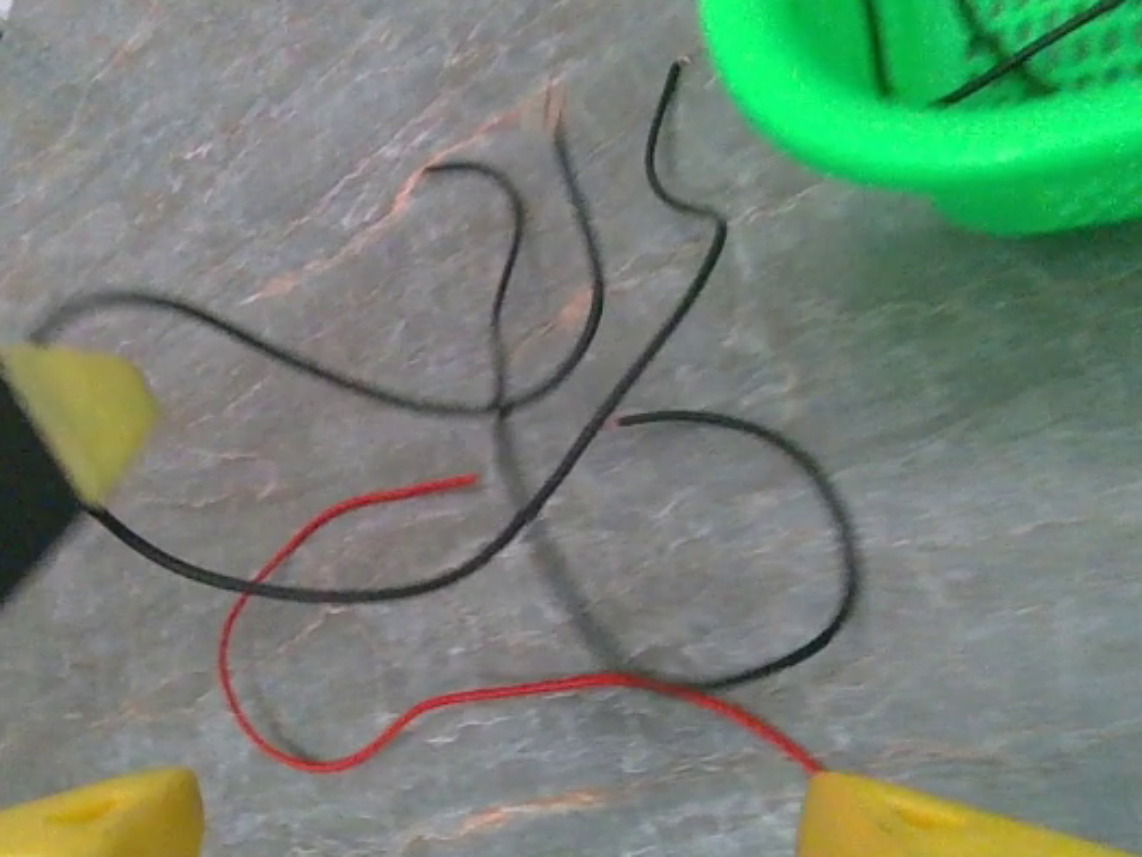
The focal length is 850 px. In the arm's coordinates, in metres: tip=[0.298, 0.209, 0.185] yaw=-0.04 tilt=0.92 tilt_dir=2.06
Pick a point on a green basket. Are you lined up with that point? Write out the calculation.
Green basket: at (1073, 142)
Where the gripper would land if lowered vertically: (843, 782)
Gap right in the picture: about 0.071 m
Gap up in the picture: about 0.107 m
Picture right, in the arm's axes = (cos(yaw), sin(yaw)) = (cos(-0.04), sin(-0.04)) = (0.999, -0.040)
Picture up, in the arm's axes = (-sin(yaw), cos(yaw)) = (0.040, 0.999)
Move = gap right * picture right + gap up * picture up = 0.071 * (0.999, -0.040) + 0.107 * (0.040, 0.999) = (0.075, 0.104) m
Goal = tip + move = (0.298, 0.209) + (0.075, 0.104) = (0.373, 0.313) m
Distance to move = sqrt(0.075^2 + 0.104^2) = 0.128 m
Lined up (within 0.02 m)? 0.128 >= 0.02, so no
